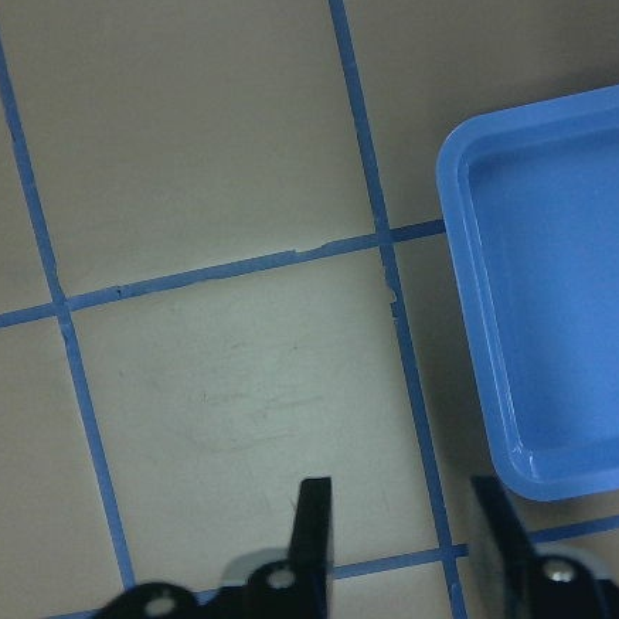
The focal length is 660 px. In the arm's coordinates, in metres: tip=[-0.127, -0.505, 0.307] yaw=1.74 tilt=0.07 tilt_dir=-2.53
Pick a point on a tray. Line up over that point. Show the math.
Tray: pixel (571, 308)
Spot straight below the gripper: (382, 338)
Gap right in the picture ≈ 0.134 m
Gap up in the picture ≈ 0.020 m
Picture right, in the arm's axes = (cos(yaw), sin(yaw)) = (cos(1.74), sin(1.74)) = (-0.168, 0.986)
Picture up, in the arm's axes = (-sin(yaw), cos(yaw)) = (-0.986, -0.168)
Move = gap right × picture right + gap up × picture up = 0.134 × (-0.168, 0.986) + 0.020 × (-0.986, -0.168) = (-0.042, 0.129) m
New position = tip + move = (-0.127, -0.505) + (-0.042, 0.129) = (-0.169, -0.376) m
Distance to move = √((-0.042)² + 0.129²) = 0.136 m
Lined up before the move (within 0.02 m)? 0.136 ≥ 0.02, so no
